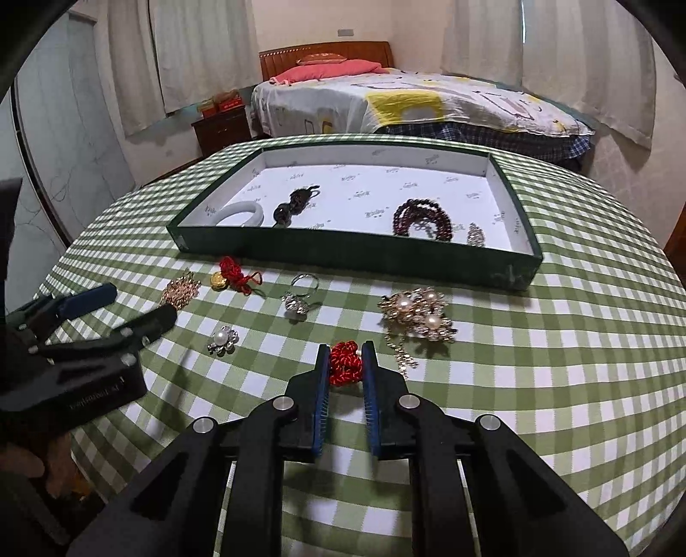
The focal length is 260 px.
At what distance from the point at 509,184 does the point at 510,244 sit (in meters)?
0.068

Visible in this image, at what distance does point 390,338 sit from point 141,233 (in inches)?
15.10

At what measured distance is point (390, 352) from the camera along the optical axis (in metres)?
0.151

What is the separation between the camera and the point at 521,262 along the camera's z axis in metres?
0.148

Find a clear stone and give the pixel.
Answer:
(298, 296)

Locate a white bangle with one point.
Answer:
(240, 208)

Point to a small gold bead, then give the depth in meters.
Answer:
(218, 280), 0.200 meters

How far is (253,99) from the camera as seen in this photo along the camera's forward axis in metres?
1.763

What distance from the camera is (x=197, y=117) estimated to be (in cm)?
177.0

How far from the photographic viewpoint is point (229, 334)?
0.164 m

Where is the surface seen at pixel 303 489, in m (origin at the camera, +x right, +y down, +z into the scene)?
(-0.021, 0.100, 0.101)

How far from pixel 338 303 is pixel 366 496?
0.123 metres

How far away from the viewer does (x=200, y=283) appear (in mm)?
208

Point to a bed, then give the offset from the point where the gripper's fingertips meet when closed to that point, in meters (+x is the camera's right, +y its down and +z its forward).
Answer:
(429, 103), offset (0.208, -0.502, 0.396)

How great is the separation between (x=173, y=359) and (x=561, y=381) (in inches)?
10.51

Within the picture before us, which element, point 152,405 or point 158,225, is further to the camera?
point 158,225

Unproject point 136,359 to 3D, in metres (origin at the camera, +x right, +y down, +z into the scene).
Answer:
(-0.093, 0.032, 0.085)

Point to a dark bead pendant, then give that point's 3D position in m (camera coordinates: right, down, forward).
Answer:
(292, 205), at (-0.057, -0.085, 0.262)

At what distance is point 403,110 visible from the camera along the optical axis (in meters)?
0.522

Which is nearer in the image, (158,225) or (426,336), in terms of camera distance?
(426,336)

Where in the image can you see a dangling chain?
(405,362)

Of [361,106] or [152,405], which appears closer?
[152,405]

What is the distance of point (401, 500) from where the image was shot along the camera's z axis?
93mm
